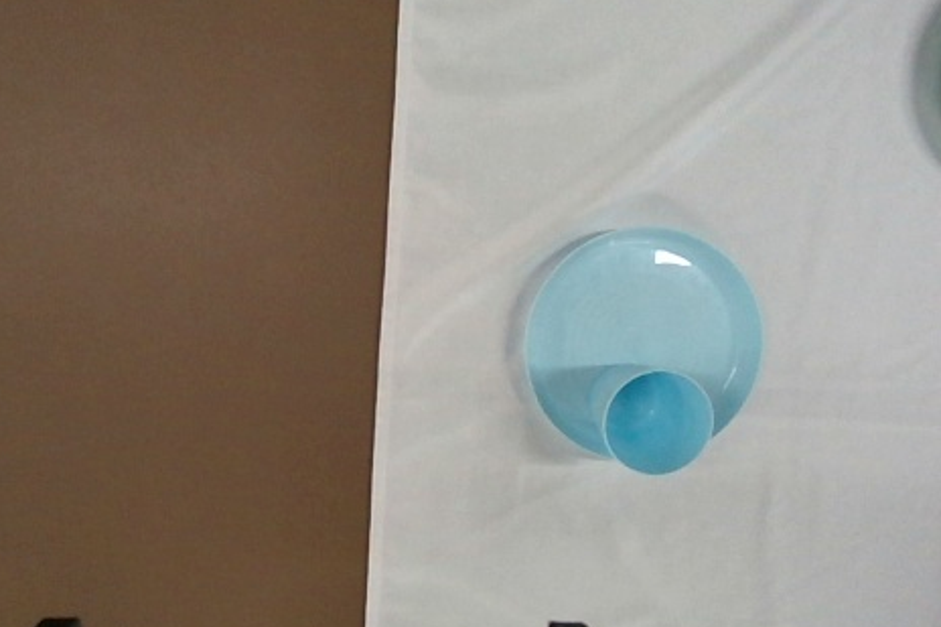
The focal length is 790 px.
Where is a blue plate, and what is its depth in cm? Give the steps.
Location: (652, 299)
Opposite edges: (527, 357), (758, 314)
Size in the image = √((758 − 527)² + (357 − 314)²) = 235 px
Real size ≈ 18.6 cm
Distance = focal length × real size / size in the image = 790 × 18.6 / 235 = 62.5 cm
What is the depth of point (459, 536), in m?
0.66
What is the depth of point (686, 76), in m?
0.60
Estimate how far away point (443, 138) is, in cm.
61.2
